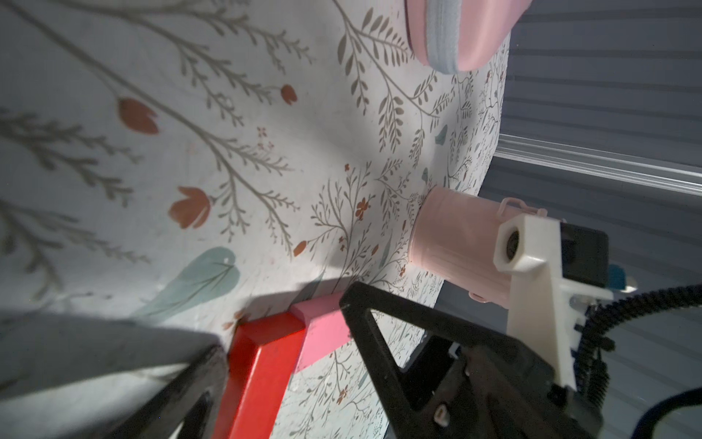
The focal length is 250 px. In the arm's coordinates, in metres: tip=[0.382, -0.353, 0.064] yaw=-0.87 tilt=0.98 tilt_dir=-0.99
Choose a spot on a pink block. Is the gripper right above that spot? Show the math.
Pink block: at (327, 334)
Spot straight below the gripper: (289, 315)
Offset right in the picture ≈ 0.016 m
Offset up in the picture ≈ -0.028 m
Picture right, in the arm's axes = (cos(yaw), sin(yaw)) = (cos(-0.87), sin(-0.87)) = (0.645, -0.764)
Picture up, in the arm's axes = (-sin(yaw), cos(yaw)) = (0.764, 0.645)
Move = offset right · picture right + offset up · picture up = 0.016 · (0.645, -0.764) + (-0.028) · (0.764, 0.645) = (-0.011, -0.030) m
New position = tip + move = (0.382, -0.353) + (-0.011, -0.030) = (0.371, -0.383) m
Distance to move = √((-0.011)² + (-0.030)²) = 0.032 m
Lined up (within 0.02 m)? 0.032 ≥ 0.02, so no
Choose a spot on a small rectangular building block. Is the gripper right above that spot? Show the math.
Small rectangular building block: at (264, 352)
Spot straight below the gripper: (289, 315)
Offset right in the picture ≈ -0.018 m
Offset up in the picture ≈ 0.002 m
Picture right, in the arm's axes = (cos(yaw), sin(yaw)) = (cos(-0.87), sin(-0.87)) = (0.645, -0.764)
Picture up, in the arm's axes = (-sin(yaw), cos(yaw)) = (0.764, 0.645)
Move = offset right · picture right + offset up · picture up = -0.018 · (0.645, -0.764) + 0.002 · (0.764, 0.645) = (-0.010, 0.015) m
New position = tip + move = (0.382, -0.353) + (-0.010, 0.015) = (0.372, -0.338) m
Distance to move = √((-0.010)² + 0.015²) = 0.018 m
Lined up (within 0.02 m)? 0.018 < 0.02, so yes
